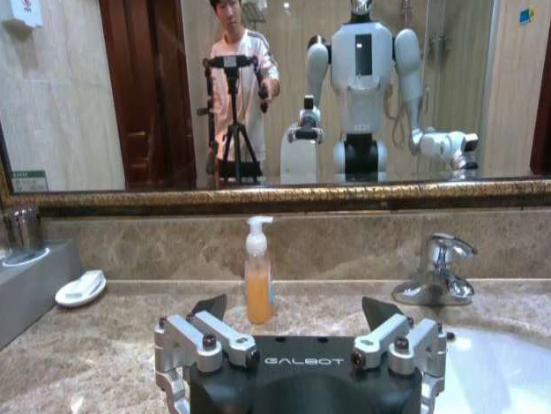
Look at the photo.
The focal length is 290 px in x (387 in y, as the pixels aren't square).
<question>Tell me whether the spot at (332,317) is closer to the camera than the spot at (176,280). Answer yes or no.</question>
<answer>Yes</answer>
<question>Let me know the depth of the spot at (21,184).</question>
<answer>67.6 centimetres</answer>
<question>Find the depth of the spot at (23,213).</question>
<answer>60.7 centimetres</answer>
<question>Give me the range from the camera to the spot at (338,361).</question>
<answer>11.9 centimetres</answer>
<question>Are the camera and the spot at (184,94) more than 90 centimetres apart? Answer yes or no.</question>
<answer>Yes</answer>
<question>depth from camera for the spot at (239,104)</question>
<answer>164.0 centimetres</answer>
